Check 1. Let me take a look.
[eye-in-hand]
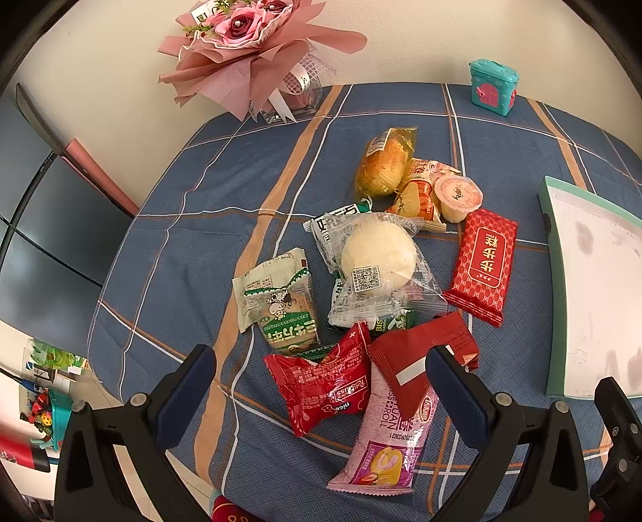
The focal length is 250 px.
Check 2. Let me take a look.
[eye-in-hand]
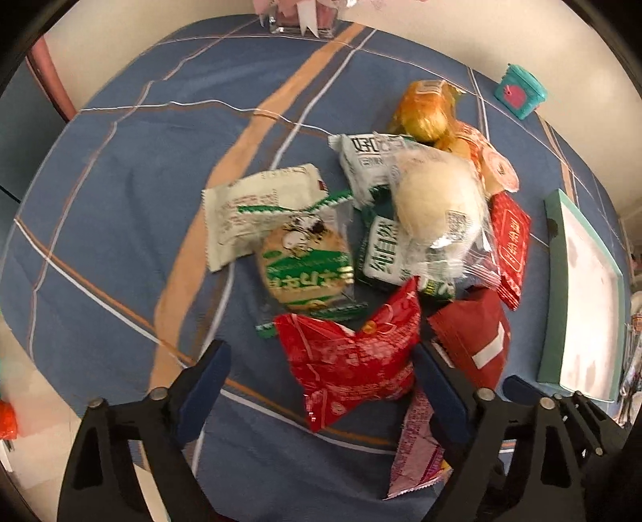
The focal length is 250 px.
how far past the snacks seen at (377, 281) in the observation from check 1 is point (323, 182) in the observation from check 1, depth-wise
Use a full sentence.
The extra depth of point (323, 182) in the observation from check 1 over the snacks seen at (377, 281) in the observation from check 1 is 0.137 metres.
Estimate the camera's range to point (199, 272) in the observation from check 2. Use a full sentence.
Point (199, 272) in the observation from check 2 sits 0.148 metres from the camera.
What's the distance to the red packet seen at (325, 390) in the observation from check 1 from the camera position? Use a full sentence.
The red packet seen at (325, 390) in the observation from check 1 appears at a camera distance of 0.156 metres.
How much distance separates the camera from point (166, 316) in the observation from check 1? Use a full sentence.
The depth of point (166, 316) in the observation from check 1 is 0.280 metres.
